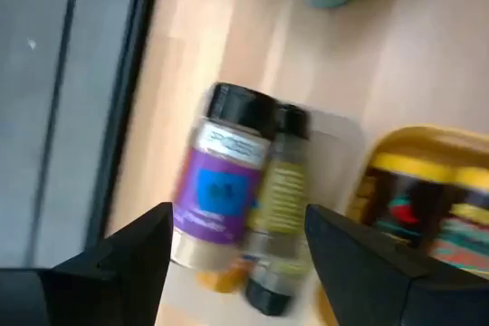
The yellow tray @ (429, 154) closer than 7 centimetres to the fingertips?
Nope.
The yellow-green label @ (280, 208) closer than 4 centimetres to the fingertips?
Nope.
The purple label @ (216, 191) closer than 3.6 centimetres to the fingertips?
Nope.
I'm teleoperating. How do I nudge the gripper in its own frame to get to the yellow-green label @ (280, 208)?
3.8 centimetres to the right, 3.6 centimetres down, 7.4 centimetres forward.
